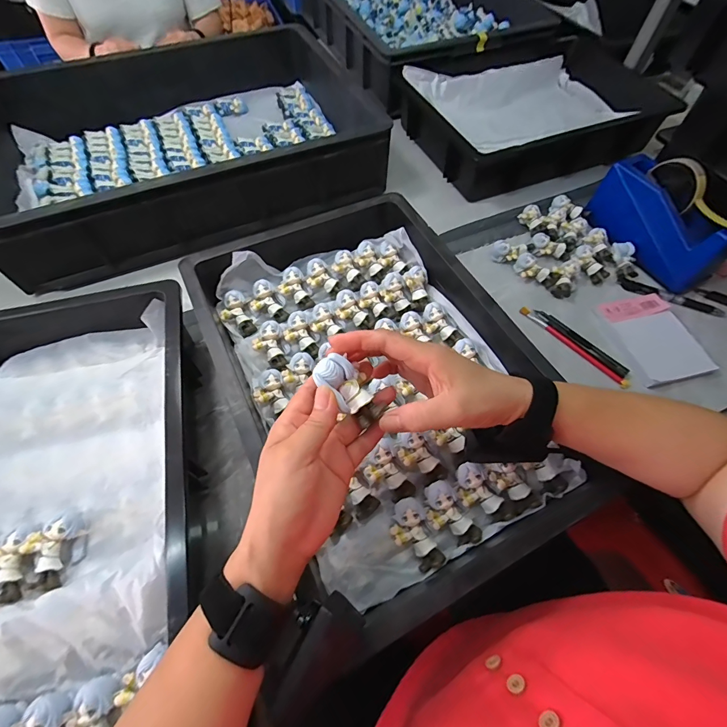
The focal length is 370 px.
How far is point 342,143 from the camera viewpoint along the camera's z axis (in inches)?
21.40

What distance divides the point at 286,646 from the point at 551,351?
1.505 feet

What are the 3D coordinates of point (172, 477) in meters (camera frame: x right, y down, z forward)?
(-0.165, 0.099, 0.319)

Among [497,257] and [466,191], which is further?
[466,191]

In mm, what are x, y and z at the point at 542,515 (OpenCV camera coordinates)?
(163, 137, 334)

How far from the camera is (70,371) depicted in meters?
0.437

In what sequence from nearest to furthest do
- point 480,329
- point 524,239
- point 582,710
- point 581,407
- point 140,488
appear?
point 582,710 < point 581,407 < point 140,488 < point 480,329 < point 524,239

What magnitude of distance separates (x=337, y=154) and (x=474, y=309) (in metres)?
0.315

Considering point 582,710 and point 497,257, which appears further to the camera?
point 497,257

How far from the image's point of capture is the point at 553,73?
74.4 cm

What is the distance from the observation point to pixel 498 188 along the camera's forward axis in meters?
0.637

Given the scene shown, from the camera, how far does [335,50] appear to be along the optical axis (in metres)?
0.902

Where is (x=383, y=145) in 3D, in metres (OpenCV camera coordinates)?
(0.032, -0.350, 0.591)

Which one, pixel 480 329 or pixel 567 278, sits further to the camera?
pixel 567 278

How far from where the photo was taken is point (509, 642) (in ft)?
0.890

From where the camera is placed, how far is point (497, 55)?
2.695ft

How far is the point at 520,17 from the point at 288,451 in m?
1.000

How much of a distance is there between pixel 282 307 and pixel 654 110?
70.1 centimetres

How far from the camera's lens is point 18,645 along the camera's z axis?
0.295 m

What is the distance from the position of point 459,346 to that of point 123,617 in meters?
0.410

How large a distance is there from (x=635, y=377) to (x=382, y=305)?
0.330 m

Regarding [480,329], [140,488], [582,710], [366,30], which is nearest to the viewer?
[582,710]

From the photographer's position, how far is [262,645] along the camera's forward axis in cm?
21.6
